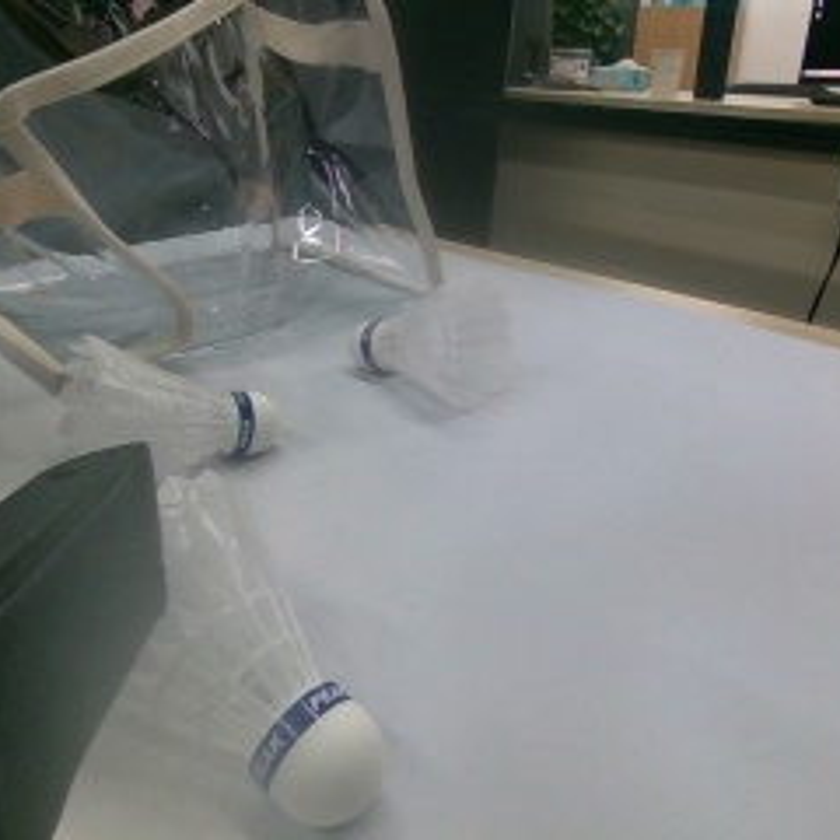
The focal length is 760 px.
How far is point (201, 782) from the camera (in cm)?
17.0
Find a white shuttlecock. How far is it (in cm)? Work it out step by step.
Location: (127, 404)
Edges: (64, 387), (256, 452)
Size in pixels = sqrt((256 - 64)**2 + (452 - 387)**2) = 203 px
True size ~ 7.3 cm
Distance = focal length * true size / size in pixels = 760 * 7.3 / 203 = 27.3 cm
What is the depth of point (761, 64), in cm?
176.4
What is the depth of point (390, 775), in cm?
17.5
